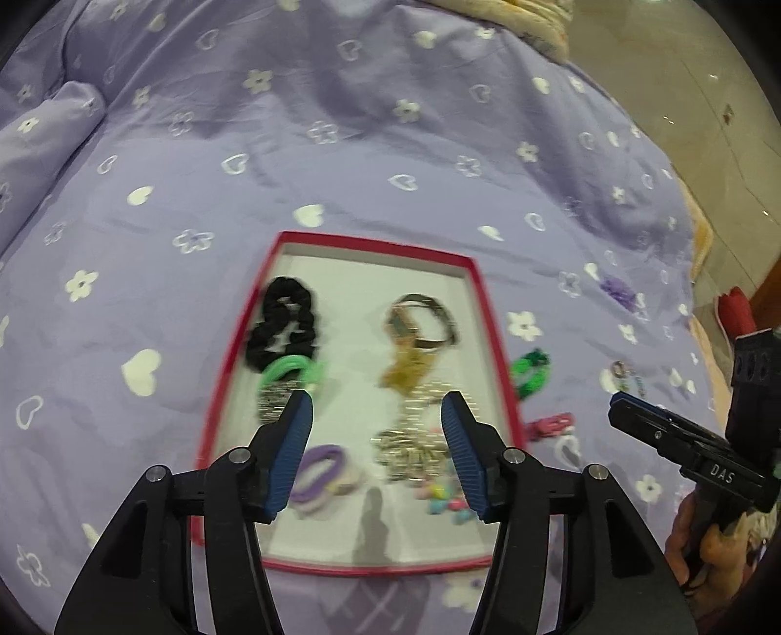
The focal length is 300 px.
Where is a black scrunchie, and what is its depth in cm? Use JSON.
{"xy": [277, 314], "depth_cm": 23.8}
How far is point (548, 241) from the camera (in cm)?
44.1
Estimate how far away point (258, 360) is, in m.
0.213
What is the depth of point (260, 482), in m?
0.071
